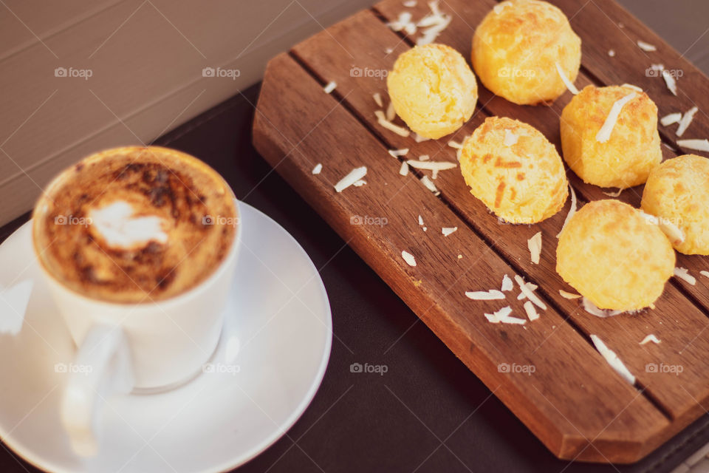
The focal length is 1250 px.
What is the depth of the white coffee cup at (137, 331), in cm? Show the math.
Edge pixels: (36, 262), (240, 213)
True size ≈ 7.6 cm
Size in the image = √((240 − 36)² + (262 − 213)²) = 210 px
Distance from the camera = focal length × true size / size in the image = 1250 × 7.6 / 210 = 45.2 cm
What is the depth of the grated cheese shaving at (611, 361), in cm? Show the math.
Edge pixels: (591, 334), (634, 384)
True size ≈ 2.7 cm
Size in the image = √((634 − 591)² + (384 − 334)²) = 66 px
Distance from the camera = focal length × true size / size in the image = 1250 × 2.7 / 66 = 51.1 cm
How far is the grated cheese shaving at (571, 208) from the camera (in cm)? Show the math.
Edge pixels: (571, 185), (558, 238)
True size ≈ 2.4 cm
Size in the image = √((571 − 558)² + (238 − 185)²) = 55 px
Distance from the camera = focal length × true size / size in the image = 1250 × 2.4 / 55 = 54.5 cm
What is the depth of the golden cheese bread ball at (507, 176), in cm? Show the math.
Edge pixels: (460, 170), (565, 170)
True size ≈ 4.5 cm
Size in the image = 565 − 460 = 105 px
Distance from the camera = focal length × true size / size in the image = 1250 × 4.5 / 105 = 53.6 cm
